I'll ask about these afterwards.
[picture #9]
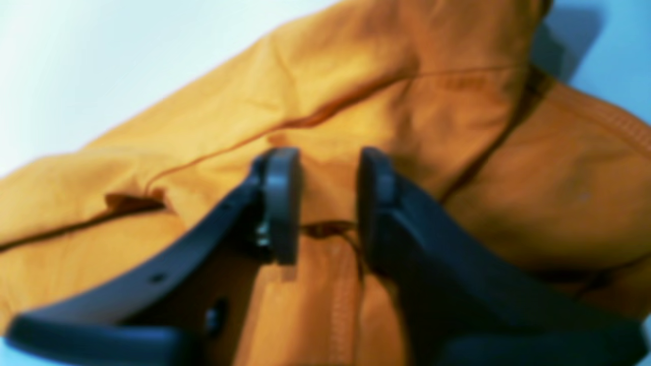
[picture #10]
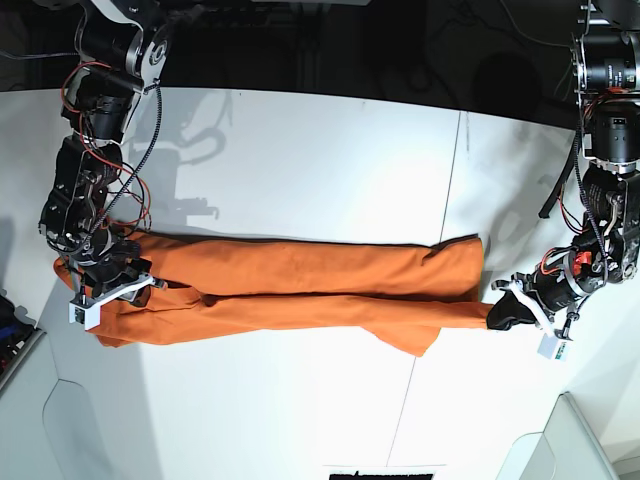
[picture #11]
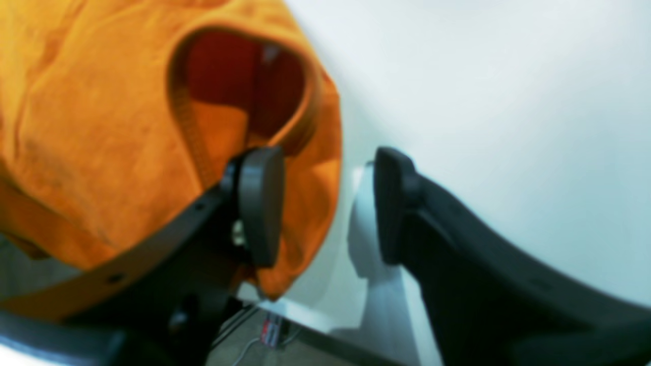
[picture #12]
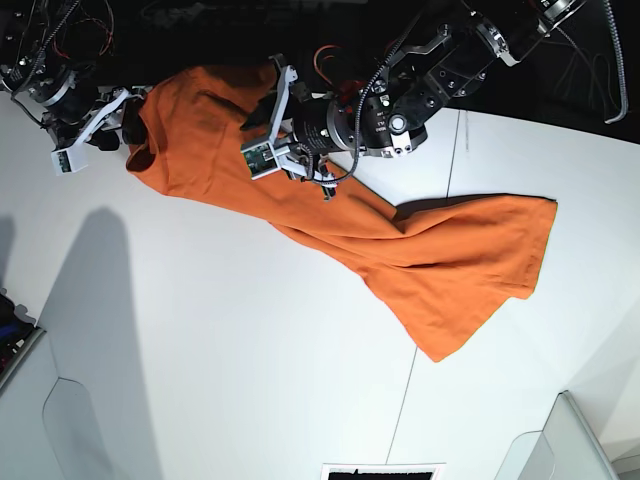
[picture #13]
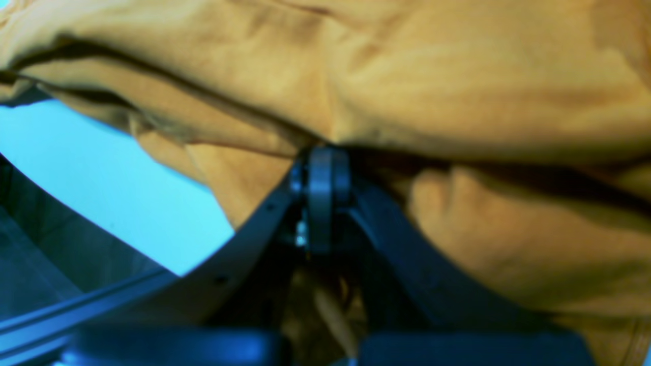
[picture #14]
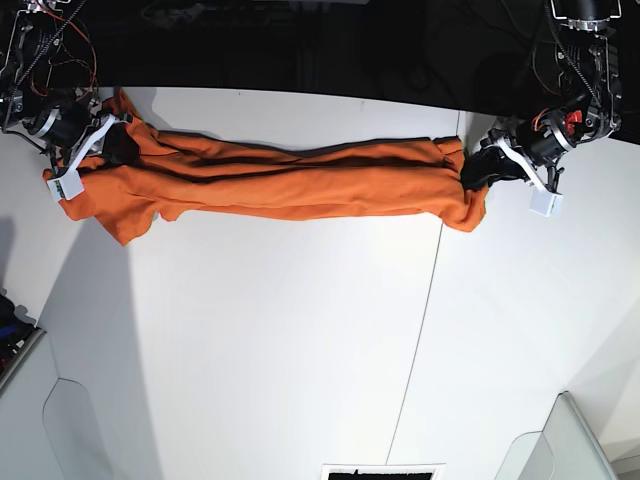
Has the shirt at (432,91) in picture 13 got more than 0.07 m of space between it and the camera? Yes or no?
yes

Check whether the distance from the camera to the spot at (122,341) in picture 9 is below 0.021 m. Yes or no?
no

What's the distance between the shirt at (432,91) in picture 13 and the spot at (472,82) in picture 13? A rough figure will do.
0.01 m

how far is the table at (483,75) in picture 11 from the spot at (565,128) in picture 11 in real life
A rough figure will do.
0.04 m

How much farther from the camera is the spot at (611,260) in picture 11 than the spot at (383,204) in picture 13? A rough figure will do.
0.02 m

